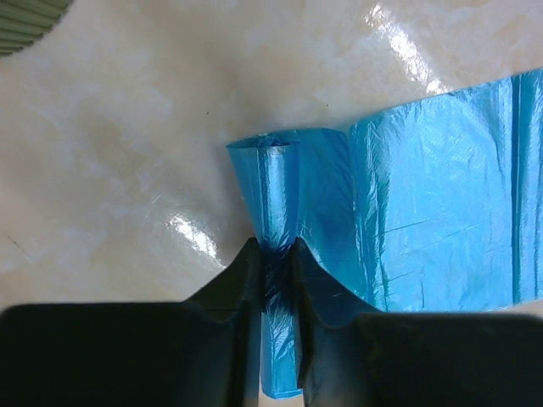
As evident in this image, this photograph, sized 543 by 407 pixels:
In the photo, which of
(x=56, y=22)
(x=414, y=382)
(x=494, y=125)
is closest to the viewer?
(x=414, y=382)

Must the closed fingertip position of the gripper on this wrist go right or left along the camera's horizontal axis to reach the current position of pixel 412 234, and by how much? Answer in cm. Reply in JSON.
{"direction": "right", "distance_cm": 6.2}

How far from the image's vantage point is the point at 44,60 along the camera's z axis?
0.12 metres

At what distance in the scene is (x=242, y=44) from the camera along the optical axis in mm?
126

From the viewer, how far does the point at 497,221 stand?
153 mm

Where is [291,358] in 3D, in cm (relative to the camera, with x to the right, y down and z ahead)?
(0.7, 6.6, 14.2)

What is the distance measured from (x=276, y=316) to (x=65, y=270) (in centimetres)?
10.0

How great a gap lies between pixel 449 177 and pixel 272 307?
9.5 cm

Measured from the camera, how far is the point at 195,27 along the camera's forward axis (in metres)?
0.12

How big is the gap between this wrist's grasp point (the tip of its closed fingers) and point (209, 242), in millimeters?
31

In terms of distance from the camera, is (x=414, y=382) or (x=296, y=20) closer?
(x=414, y=382)

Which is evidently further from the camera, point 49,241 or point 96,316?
point 49,241

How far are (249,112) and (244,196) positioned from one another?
0.112ft

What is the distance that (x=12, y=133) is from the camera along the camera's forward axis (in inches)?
5.21

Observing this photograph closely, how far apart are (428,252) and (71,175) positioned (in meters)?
0.16

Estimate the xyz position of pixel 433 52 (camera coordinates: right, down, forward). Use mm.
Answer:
(62, -60, 130)

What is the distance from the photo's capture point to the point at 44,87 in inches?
5.02

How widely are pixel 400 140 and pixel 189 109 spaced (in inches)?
3.47

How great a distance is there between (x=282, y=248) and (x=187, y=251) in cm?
4.8

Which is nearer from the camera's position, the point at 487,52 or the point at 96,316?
the point at 96,316

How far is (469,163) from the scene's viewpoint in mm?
144

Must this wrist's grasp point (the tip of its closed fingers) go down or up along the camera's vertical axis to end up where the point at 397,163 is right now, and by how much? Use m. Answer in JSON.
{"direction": "up", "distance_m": 0.037}

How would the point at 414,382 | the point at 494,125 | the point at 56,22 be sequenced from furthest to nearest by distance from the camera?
the point at 494,125, the point at 56,22, the point at 414,382

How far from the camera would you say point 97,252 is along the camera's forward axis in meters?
0.15

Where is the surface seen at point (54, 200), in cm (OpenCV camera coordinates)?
(-9.5, -0.2, 14.1)

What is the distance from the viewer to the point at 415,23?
0.13 meters

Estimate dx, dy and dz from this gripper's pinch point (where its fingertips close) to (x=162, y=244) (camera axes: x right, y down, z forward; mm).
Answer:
(-52, -1, 1)
